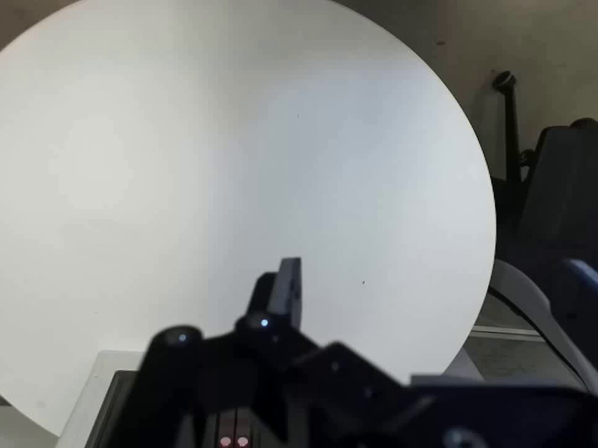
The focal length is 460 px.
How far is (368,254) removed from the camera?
78.4cm

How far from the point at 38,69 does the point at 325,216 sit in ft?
1.465

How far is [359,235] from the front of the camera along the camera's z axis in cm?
76.8

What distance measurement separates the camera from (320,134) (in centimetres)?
69.5

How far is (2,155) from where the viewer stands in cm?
68.3

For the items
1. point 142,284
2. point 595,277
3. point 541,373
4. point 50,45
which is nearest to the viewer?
point 595,277

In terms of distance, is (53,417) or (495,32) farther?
(495,32)

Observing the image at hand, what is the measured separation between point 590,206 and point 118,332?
1290 millimetres

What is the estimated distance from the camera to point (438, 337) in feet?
2.851

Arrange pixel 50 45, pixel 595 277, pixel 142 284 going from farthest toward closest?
1. pixel 142 284
2. pixel 50 45
3. pixel 595 277

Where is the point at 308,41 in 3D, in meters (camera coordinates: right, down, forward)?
(0.013, -0.255, 0.640)

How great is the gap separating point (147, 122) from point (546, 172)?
1100 millimetres

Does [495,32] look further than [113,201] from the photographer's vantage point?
Yes

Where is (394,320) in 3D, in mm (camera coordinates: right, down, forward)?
(179, 181, 844)

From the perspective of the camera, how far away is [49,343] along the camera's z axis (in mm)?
811

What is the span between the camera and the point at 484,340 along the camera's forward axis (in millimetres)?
1368

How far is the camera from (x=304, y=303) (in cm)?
81.4

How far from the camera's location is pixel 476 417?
0.275 ft

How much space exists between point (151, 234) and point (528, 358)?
3.792 feet

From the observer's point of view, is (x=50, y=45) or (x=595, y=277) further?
(x=50, y=45)

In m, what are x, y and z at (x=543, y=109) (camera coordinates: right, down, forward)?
(0.911, -0.429, 1.637)

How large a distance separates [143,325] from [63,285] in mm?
140

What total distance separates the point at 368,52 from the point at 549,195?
909 mm
